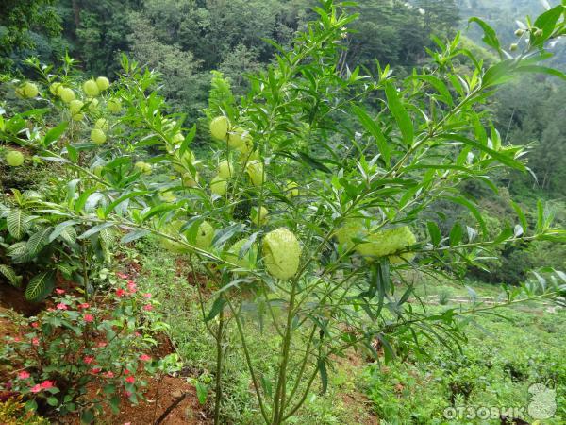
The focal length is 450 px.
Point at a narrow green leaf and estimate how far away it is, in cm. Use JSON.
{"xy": [399, 113], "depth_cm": 49.8}
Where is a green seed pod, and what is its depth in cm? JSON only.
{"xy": [387, 242], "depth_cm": 64.1}
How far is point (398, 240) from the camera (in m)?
0.643
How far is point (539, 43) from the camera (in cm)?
50.5
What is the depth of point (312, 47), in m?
0.831
